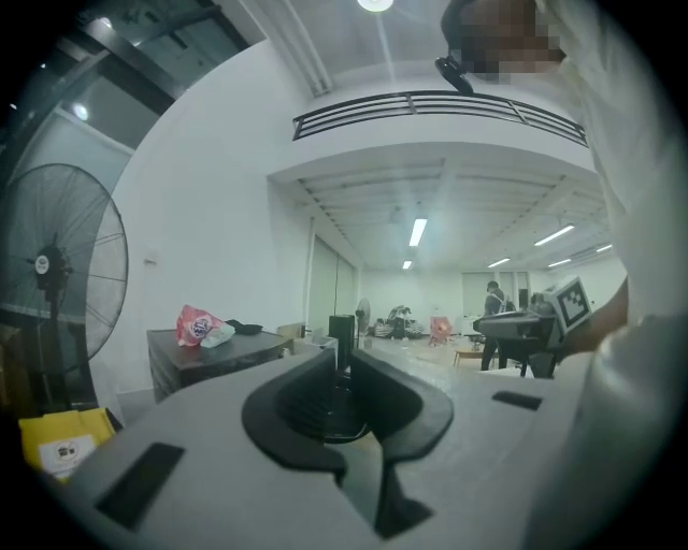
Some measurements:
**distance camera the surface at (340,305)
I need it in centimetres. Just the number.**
481.1

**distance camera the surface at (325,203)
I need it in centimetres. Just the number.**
266.8

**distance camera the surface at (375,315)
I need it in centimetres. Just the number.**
610.8

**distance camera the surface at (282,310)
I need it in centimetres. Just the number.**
199.1

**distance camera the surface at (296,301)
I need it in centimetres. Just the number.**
229.5

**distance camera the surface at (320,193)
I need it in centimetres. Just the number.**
239.2

